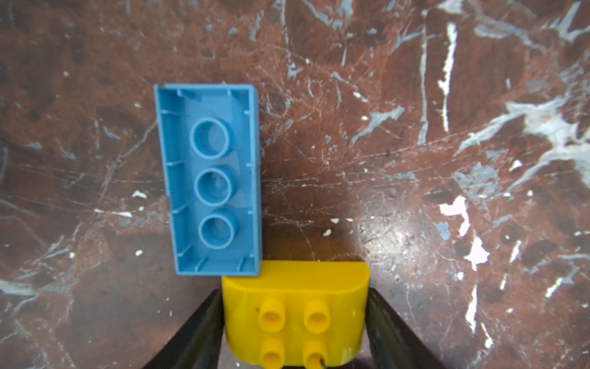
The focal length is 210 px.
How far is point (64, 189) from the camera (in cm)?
8.7
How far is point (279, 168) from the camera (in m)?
0.085
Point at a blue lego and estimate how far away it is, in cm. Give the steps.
Position in the image: (207, 116)
Edges: (165, 180), (259, 178)
Size in pixels = sqrt((259 - 165)^2 + (180 - 178)^2) = 94 px
True size ≈ 3.3 cm
Depth = focal length * true size / size in pixels = 210 * 3.3 / 94 = 7.4 cm
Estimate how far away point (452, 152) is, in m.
0.083
